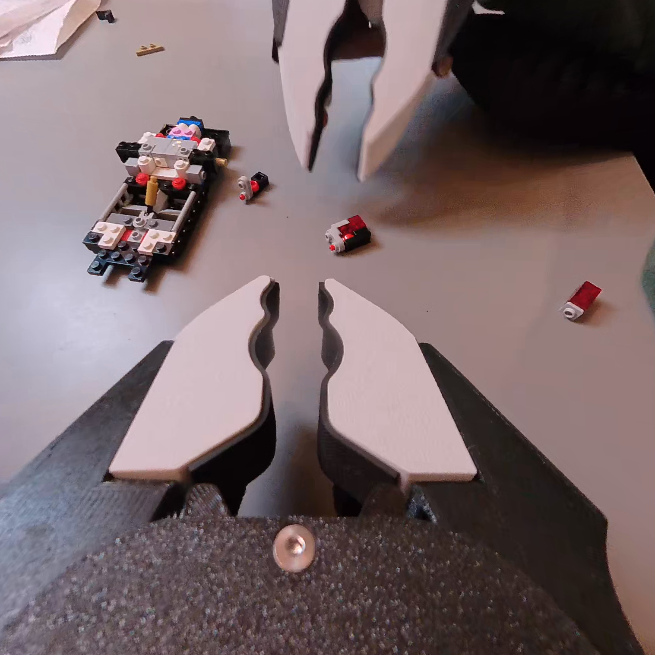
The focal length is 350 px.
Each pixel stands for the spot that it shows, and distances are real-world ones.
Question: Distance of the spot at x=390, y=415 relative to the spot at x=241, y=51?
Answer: about 0.364 meters

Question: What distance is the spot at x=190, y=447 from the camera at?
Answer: about 0.065 meters

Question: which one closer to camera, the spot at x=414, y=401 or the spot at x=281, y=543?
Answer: the spot at x=281, y=543

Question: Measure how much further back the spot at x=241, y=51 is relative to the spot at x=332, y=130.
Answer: about 0.050 meters

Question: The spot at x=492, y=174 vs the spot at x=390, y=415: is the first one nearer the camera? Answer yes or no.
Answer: no

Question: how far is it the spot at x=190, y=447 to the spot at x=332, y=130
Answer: about 0.252 meters

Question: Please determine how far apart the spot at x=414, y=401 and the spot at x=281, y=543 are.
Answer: about 0.041 meters

